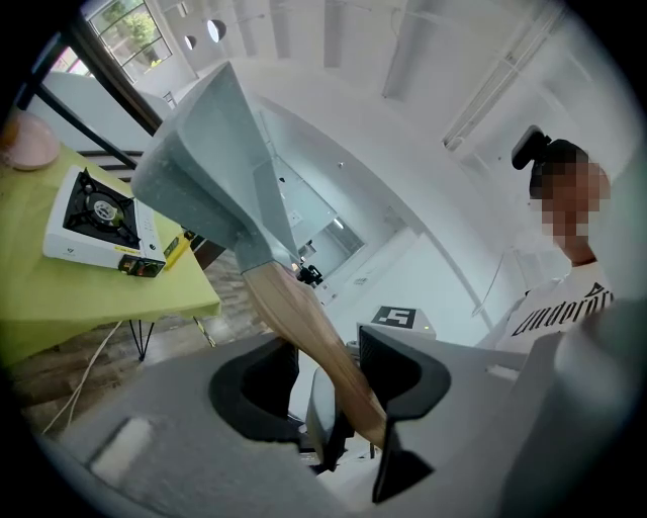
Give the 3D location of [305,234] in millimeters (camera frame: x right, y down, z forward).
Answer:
(-430, -488, 3292)

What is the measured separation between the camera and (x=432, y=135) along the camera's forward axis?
4.860 ft

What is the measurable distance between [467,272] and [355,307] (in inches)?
47.46

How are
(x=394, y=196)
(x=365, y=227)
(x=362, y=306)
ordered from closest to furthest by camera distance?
(x=362, y=306)
(x=394, y=196)
(x=365, y=227)

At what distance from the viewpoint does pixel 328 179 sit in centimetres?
342.2

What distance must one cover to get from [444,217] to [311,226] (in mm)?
2532

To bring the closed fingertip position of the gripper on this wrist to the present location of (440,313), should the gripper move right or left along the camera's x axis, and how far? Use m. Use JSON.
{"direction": "right", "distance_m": 1.069}

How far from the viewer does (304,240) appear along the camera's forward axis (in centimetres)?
327.7

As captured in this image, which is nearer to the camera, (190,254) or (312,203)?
(190,254)

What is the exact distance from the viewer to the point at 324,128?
1435 mm

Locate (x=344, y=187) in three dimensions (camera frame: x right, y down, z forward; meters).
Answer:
(0.439, -1.620, 3.398)

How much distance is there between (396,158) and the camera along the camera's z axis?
1399mm

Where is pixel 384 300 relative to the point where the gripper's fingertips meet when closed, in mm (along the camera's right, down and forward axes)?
(489, 321, 1101)

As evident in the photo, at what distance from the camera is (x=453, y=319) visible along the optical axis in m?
1.18

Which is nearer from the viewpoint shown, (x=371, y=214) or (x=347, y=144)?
(x=347, y=144)

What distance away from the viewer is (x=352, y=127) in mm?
1453

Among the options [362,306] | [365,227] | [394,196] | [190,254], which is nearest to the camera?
[190,254]

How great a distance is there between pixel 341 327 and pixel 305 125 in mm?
2252

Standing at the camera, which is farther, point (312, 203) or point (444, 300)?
point (312, 203)

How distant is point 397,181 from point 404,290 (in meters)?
1.05

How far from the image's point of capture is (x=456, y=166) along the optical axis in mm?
1415

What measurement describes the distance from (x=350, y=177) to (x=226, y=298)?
10.368 ft

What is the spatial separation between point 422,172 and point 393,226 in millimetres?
2016

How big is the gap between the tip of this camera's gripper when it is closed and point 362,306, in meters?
1.19

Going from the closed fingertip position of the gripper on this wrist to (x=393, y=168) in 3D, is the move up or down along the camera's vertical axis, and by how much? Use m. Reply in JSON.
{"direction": "up", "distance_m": 0.961}

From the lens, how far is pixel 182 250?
1.318 feet

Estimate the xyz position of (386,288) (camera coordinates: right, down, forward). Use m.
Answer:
(0.516, 0.274, 1.226)
